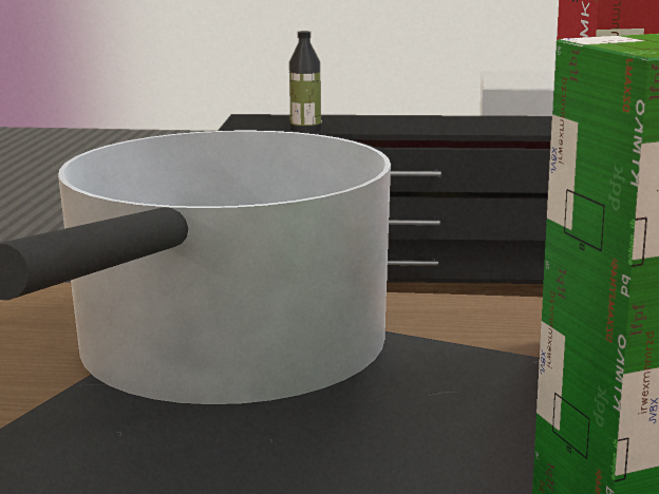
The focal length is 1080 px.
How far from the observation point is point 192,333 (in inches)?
23.40

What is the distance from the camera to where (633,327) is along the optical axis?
1.338ft

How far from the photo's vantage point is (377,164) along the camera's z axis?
2.266 feet

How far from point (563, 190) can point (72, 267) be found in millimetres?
203

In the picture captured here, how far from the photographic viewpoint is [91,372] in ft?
2.126

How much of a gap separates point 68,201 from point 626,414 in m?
0.345

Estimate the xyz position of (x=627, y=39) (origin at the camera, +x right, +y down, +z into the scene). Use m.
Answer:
(0.118, -0.082, 0.426)

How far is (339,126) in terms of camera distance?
245.7cm

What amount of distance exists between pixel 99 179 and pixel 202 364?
0.174 meters

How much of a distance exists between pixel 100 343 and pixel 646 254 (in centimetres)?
34.2

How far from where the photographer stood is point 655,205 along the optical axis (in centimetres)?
39.5

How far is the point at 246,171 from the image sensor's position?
765 millimetres

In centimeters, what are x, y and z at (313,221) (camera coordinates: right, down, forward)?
(-0.9, -1.4, 58.9)

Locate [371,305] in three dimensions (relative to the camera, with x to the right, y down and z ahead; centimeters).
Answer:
(2.5, 3.5, 64.5)

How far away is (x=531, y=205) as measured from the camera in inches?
91.44

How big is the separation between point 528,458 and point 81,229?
0.248 meters

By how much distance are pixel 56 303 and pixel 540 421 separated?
411 mm

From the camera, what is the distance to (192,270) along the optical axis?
582 millimetres
